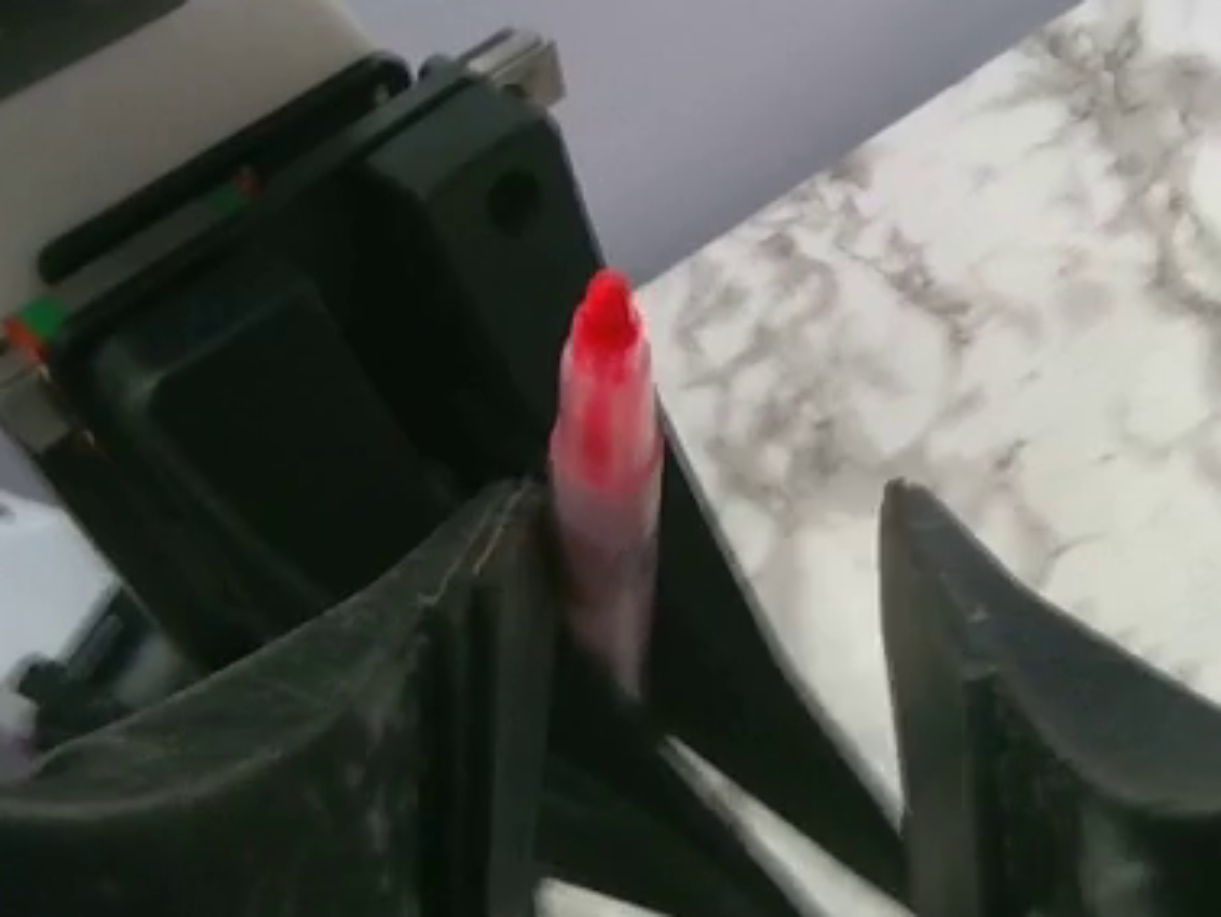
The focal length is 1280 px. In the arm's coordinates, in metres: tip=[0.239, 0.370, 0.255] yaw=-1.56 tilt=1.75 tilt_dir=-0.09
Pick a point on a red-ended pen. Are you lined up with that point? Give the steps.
Red-ended pen: at (607, 432)
Going straight down, the gripper lands at: (714, 519)
Error right in the image ≈ 0.002 m
Error up in the image ≈ -0.011 m (measured parallel to the ground, though from here the point appears above the landing spot)
Image right, in the arm's axes = (cos(yaw), sin(yaw)) = (cos(-1.56), sin(-1.56)) = (0.011, -1.000)
Image up, in the arm's axes = (-sin(yaw), cos(yaw)) = (1.000, 0.011)
Move = error right · image right + error up · image up = 0.002 · (0.011, -1.000) + (-0.011) · (1.000, 0.011) = (-0.011, -0.002) m
New position = tip + move = (0.239, 0.370) + (-0.011, -0.002) = (0.228, 0.368) m
Length of the move = √((-0.011)² + (-0.002)²) = 0.011 m
Lined up (within 0.02 m)? 0.011 < 0.02, so yes
